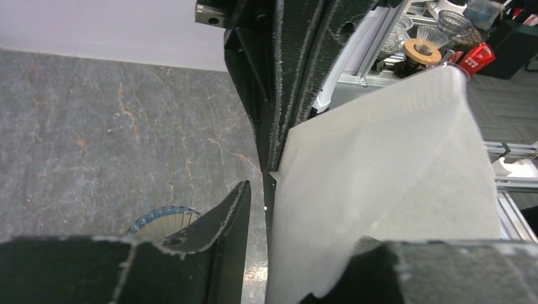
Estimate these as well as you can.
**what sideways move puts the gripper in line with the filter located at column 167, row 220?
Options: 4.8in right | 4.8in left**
4.8in left

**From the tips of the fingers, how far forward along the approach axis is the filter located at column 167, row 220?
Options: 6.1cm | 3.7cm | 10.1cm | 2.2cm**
6.1cm

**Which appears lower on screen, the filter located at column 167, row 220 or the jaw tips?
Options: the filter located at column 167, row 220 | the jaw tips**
the filter located at column 167, row 220

